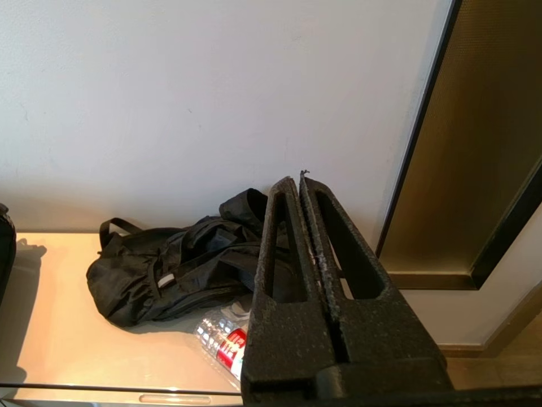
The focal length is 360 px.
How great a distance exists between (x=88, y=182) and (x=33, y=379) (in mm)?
373

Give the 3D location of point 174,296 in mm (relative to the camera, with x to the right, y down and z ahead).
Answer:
(-165, 160, 613)

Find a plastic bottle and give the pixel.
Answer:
(224,342)

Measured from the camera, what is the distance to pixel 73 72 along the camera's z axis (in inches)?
21.76

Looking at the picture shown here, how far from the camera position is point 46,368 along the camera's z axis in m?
0.618

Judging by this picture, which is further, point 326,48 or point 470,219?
point 470,219

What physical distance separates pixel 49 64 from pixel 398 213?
70.2 centimetres

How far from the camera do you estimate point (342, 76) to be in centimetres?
55.0

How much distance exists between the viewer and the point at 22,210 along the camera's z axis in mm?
799

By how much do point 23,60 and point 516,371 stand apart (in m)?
1.742

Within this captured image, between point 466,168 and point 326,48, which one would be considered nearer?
point 326,48

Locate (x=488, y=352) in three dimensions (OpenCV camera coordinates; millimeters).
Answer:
(755, 518, 1291)

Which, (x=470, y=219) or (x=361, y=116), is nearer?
(x=361, y=116)

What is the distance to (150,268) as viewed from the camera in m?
0.653

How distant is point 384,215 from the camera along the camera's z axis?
774mm

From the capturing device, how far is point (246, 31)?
506 mm

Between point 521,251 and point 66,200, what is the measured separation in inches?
41.05

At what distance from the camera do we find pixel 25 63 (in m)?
0.541
